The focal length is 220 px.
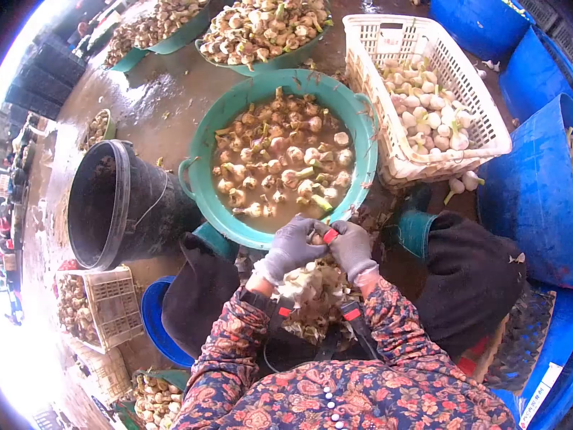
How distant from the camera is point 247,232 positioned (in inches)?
21.95

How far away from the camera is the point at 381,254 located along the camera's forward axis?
0.619 m

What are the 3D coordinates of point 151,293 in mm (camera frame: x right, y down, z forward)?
(-368, 207, 489)

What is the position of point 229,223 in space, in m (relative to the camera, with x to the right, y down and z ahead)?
(-0.149, 0.023, 0.563)

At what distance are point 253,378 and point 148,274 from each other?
77.7 cm

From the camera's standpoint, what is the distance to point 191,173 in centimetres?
60.4

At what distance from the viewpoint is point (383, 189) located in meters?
0.649

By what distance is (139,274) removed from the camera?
82.2 cm

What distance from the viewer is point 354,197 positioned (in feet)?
1.705

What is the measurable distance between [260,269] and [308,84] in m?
0.551

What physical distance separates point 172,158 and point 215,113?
31.9cm

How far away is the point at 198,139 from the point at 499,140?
87.7 cm

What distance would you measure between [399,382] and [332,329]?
1.118ft

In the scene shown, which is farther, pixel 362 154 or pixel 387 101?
pixel 362 154

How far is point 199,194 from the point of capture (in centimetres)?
58.9

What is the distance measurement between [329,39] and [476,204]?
0.886 meters

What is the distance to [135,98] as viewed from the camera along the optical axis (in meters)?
0.921

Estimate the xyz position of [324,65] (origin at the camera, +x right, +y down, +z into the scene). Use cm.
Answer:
(14.3, -60.4, 73.3)

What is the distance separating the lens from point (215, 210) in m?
0.583
